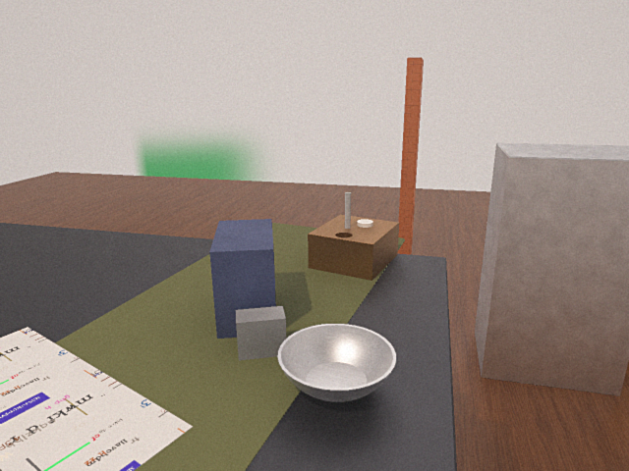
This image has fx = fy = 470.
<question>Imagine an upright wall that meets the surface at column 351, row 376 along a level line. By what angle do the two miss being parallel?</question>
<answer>90°</answer>
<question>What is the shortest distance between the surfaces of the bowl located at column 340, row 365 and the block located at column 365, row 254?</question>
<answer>8 inches</answer>
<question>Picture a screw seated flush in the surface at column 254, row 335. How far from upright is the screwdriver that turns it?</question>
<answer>90°</answer>
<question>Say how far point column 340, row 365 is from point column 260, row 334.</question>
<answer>3 inches</answer>
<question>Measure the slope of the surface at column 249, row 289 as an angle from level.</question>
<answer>90°</answer>
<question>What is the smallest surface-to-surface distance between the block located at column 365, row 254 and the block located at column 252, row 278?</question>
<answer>4 inches</answer>
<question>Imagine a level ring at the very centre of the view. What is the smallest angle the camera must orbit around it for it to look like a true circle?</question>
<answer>71°</answer>
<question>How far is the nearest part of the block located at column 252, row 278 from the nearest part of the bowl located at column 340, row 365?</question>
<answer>2 inches</answer>
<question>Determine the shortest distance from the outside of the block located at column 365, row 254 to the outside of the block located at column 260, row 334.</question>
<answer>8 inches</answer>
